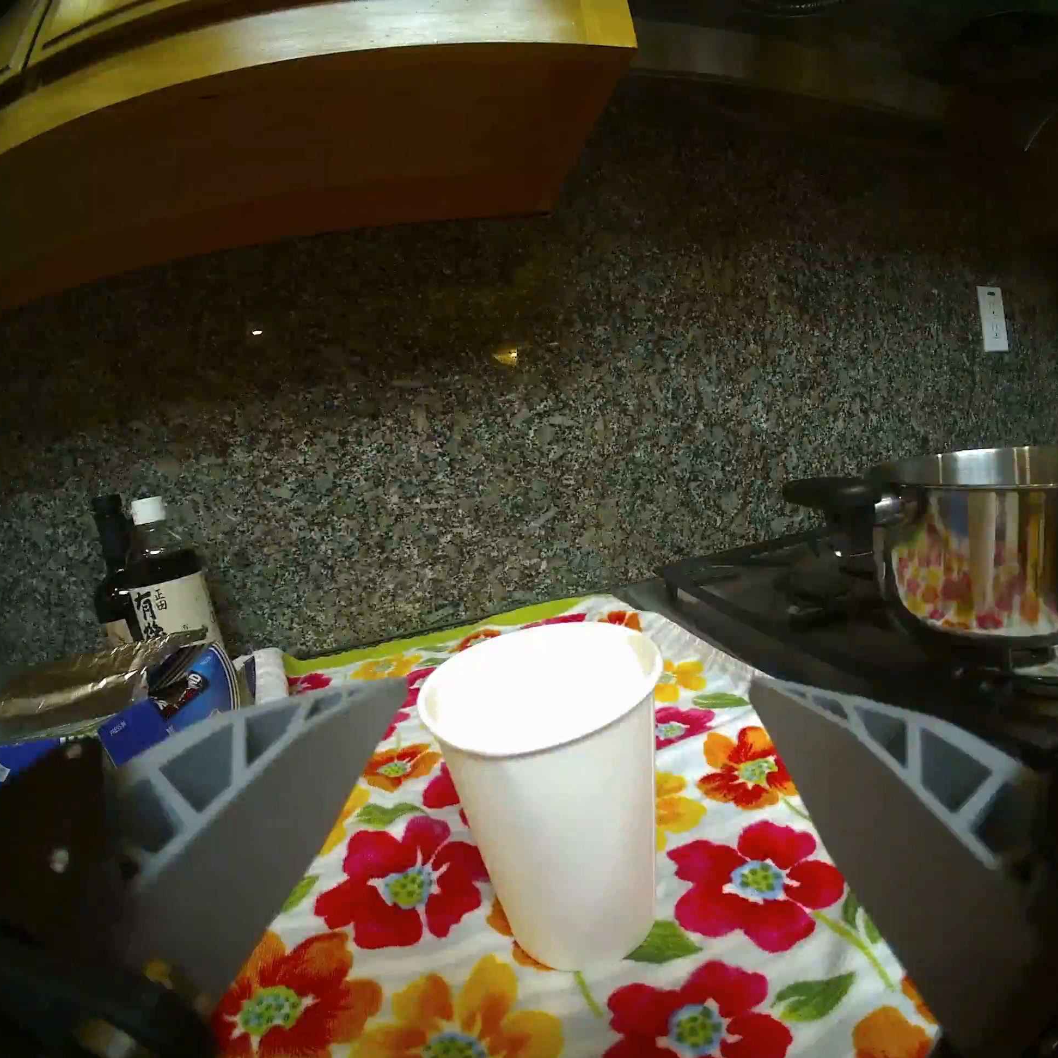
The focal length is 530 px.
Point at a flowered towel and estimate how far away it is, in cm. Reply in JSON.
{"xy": [754, 874], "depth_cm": 20.5}
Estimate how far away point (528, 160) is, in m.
0.472
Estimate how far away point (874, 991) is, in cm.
13.8
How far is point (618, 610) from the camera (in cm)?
55.4
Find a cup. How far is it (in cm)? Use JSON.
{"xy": [551, 784], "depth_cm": 14.5}
